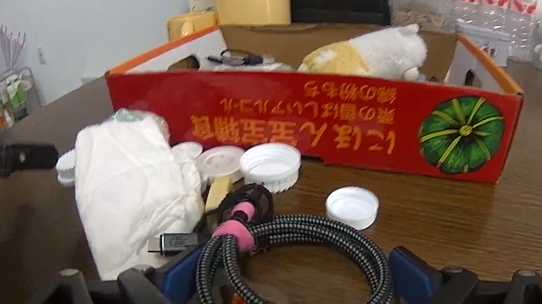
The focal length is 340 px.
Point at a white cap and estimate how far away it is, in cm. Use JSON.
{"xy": [355, 206], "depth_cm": 19.2}
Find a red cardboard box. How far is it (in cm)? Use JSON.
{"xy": [450, 125], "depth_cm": 20.2}
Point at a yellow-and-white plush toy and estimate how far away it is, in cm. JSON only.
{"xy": [389, 53], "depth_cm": 27.6}
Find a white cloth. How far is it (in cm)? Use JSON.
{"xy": [135, 188], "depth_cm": 18.2}
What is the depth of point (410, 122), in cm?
20.9
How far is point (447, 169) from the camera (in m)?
0.221
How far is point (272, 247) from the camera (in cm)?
16.9
